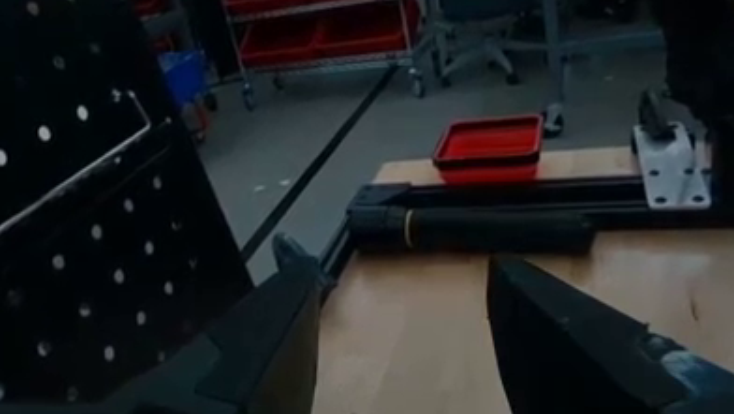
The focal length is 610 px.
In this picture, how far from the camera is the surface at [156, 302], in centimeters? 39.5 cm, roughly.
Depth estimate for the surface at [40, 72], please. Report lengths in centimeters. It's roughly 32.7 cm from the lens.
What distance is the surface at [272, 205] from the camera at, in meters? 2.639 m, roughly.
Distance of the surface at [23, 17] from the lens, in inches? It's roughly 12.6 in from the lens.
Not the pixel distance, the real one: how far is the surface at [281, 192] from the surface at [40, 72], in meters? ~2.417 m
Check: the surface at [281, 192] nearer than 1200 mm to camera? No.
